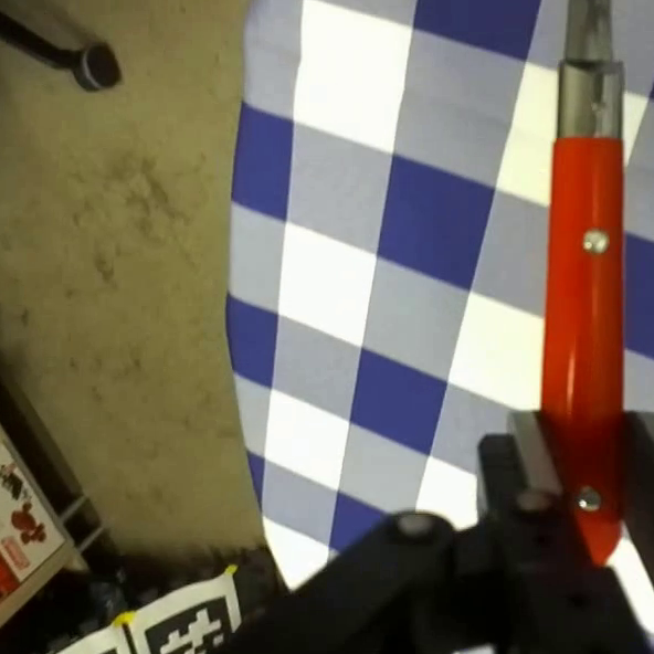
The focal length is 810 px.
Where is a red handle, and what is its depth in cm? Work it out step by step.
Location: (582, 356)
Endpoints: (544, 351), (622, 351)
Span in pixels = 622 - 544 = 78 px
Physical span ~ 1.5 cm
Distance from the camera = focal length * physical span / span in pixels = 810 * 1.5 / 78 = 15.6 cm
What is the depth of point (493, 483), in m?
0.140
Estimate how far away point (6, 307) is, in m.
1.613
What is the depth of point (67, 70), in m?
1.159
